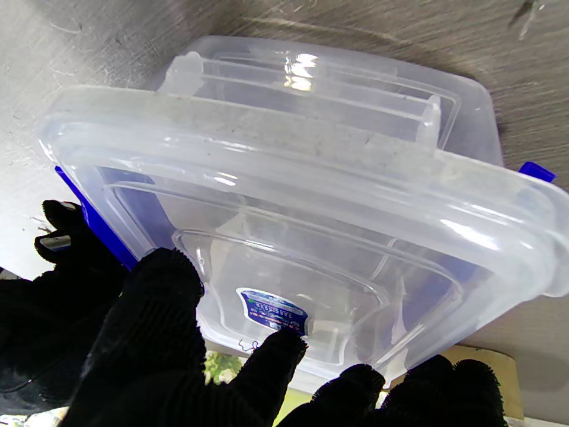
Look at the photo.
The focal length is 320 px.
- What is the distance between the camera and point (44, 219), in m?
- Its depth is about 0.387 m.
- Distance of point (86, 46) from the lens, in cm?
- Roughly 15.5 cm from the viewpoint.
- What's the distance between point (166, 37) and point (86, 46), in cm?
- Estimated: 4.8 cm.
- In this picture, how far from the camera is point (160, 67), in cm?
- Approximately 15.1 cm.
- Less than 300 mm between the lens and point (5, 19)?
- yes
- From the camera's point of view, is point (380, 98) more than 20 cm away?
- no
